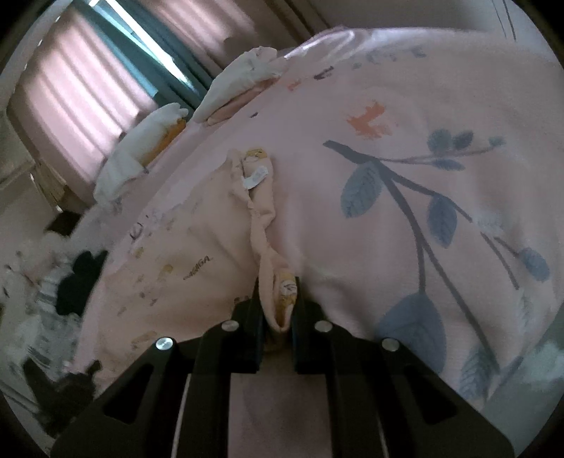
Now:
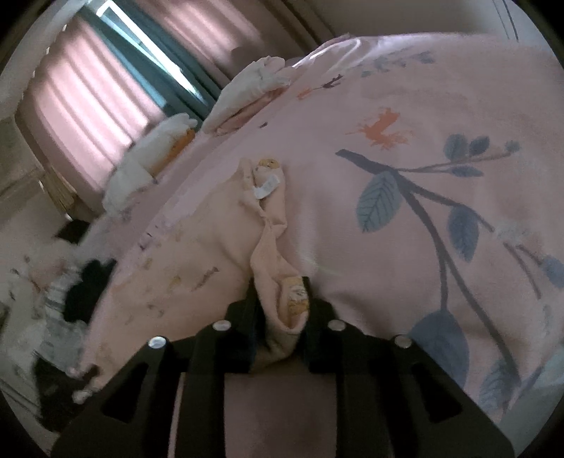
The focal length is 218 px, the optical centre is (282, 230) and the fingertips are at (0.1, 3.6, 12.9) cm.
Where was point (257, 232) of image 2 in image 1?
[246, 222]
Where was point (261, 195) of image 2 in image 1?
[249, 186]
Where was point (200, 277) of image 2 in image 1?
[192, 266]
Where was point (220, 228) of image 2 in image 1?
[211, 218]
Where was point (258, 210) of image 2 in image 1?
[247, 201]
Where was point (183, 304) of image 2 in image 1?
[175, 292]
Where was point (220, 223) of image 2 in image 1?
[211, 213]
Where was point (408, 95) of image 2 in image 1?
[397, 88]
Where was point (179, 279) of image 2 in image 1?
[171, 267]
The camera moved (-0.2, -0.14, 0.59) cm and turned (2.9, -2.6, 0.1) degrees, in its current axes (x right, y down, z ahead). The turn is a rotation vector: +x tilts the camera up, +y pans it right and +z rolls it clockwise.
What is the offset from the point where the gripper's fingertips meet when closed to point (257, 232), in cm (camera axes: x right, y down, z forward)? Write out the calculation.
In image 1: (246, 222)
Lens distortion: small
Corrected for the turn = (246, 222) rotated by (-2.9, 2.6, -0.1) degrees = (256, 233)
Parallax in x = 256 - 257 = -1 px, too small to triangulate
Estimated depth ≈ 14.0 cm
Right of the camera = (x - centre x) * depth / focal length = (257 - 282) * 14.0 / 218 = -1.6 cm
Down from the camera = (y - centre y) * depth / focal length = (232 - 230) * 14.0 / 218 = 0.1 cm
From the fingertips = (right, down, depth) - fingertips = (-1.6, 0.1, 14.0) - (0.1, 3.6, 12.9) = (-1.7, -3.5, 1.1) cm
Would the fingertips close on that exact spot? no
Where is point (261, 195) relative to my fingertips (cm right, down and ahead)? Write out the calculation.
In image 1: (249, 186)
Lens distortion: small
Corrected for the turn = (249, 186) rotated by (-2.9, 2.6, -0.1) degrees = (259, 198)
Parallax in y = 198 - 195 = 3 px, too small to triangulate
Estimated depth ≈ 16.6 cm
Right of the camera = (x - centre x) * depth / focal length = (261 - 282) * 16.6 / 218 = -1.6 cm
Down from the camera = (y - centre y) * depth / focal length = (195 - 230) * 16.6 / 218 = -2.7 cm
From the fingertips = (right, down, depth) - fingertips = (-1.6, -2.7, 16.6) - (0.1, 3.6, 12.9) = (-1.7, -6.3, 3.7) cm
Would the fingertips close on that exact spot? no
